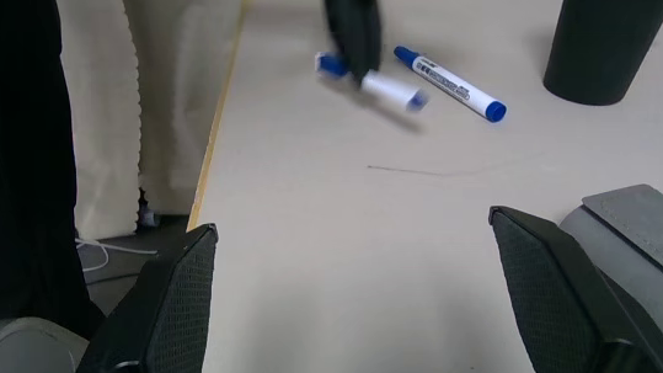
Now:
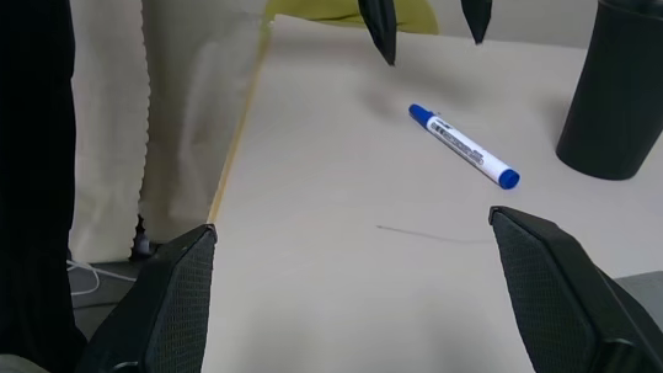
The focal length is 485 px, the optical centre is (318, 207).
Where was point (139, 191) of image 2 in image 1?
[138, 164]
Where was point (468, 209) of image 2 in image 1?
[459, 144]
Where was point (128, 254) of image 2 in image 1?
[133, 227]
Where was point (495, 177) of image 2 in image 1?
[481, 111]
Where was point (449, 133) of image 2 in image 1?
[435, 72]
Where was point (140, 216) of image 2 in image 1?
[142, 188]
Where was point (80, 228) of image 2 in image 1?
[84, 205]
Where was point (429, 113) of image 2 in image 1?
[415, 54]
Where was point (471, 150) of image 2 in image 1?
[457, 87]
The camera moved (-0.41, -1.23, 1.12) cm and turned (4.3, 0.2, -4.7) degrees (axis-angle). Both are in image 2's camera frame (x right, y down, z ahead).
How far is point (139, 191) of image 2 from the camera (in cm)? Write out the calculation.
In image 1: (138, 164)
Lens distortion: small
Corrected for the turn = (138, 164) rotated by (-4.3, -0.2, 4.7) degrees = (140, 186)
Shift in y = 186 - 191 = -5 px, too small to triangulate
Depth by eye ≈ 111.5 cm
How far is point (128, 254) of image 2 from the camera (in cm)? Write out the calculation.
In image 1: (133, 227)
Lens distortion: small
Corrected for the turn = (133, 227) rotated by (-4.3, -0.2, 4.7) degrees = (128, 248)
Shift in y = 248 - 254 = -6 px, too small to triangulate
Depth by eye ≈ 116.7 cm
